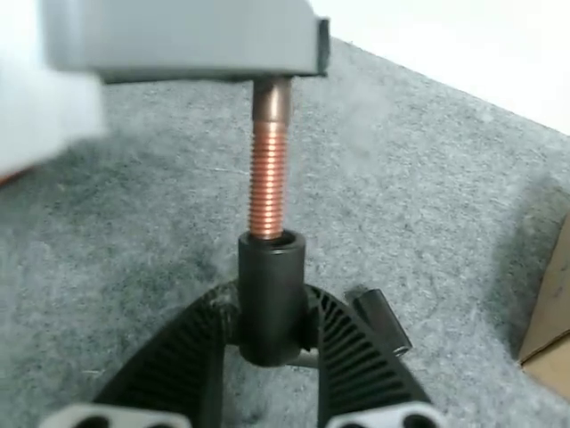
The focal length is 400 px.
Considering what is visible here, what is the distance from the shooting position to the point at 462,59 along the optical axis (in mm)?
392

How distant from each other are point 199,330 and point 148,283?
0.13 metres

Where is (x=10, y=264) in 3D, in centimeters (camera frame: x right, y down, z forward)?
(-14.9, 2.6, 20.9)

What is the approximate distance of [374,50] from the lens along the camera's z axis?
1.405 feet

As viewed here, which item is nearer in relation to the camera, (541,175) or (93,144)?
(93,144)

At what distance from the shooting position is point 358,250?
25.1 centimetres

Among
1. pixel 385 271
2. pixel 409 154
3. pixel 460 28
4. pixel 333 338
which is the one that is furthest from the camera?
pixel 460 28

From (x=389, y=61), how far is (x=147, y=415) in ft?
1.38

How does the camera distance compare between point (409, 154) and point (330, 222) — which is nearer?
point (330, 222)

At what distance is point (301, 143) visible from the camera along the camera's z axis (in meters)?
0.31

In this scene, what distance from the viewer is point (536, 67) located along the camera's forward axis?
1.200 ft

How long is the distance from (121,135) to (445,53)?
0.31 metres

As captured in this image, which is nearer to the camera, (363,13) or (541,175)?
(541,175)

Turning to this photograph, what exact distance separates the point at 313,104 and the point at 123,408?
31.0 centimetres

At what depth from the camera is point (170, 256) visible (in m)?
0.23

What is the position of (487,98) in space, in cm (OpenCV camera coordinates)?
(19.0, -11.5, 40.1)

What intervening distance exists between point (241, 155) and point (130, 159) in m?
0.07

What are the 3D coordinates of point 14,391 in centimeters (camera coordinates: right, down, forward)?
(-12.1, 7.6, 17.1)

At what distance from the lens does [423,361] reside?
21.0cm

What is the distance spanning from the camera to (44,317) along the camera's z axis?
19.4cm

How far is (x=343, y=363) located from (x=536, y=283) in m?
0.22

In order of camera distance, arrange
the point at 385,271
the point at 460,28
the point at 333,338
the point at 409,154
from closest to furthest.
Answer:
the point at 333,338 < the point at 385,271 < the point at 409,154 < the point at 460,28

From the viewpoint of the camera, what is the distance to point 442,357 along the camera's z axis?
8.40 inches
